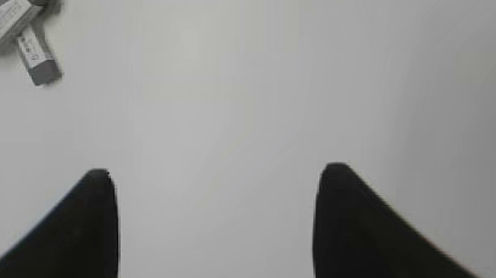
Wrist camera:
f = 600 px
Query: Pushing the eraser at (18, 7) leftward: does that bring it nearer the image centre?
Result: no
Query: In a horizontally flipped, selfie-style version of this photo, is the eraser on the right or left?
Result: right
